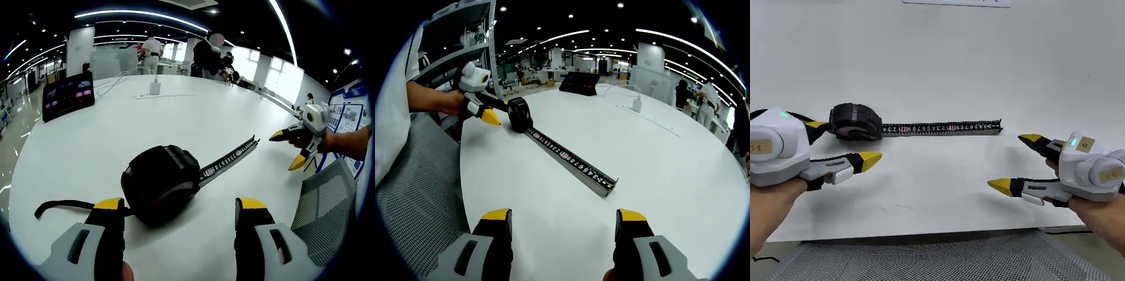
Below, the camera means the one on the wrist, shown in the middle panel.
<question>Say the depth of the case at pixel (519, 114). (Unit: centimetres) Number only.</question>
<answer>29.0</answer>
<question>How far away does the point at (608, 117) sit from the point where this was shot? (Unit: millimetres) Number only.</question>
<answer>369</answer>
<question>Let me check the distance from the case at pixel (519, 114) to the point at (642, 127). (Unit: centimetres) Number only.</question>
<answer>35.3</answer>
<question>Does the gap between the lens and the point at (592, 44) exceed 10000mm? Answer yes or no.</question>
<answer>no</answer>
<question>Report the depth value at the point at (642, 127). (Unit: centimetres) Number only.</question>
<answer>31.5</answer>
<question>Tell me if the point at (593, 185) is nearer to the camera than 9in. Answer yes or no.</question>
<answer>yes</answer>
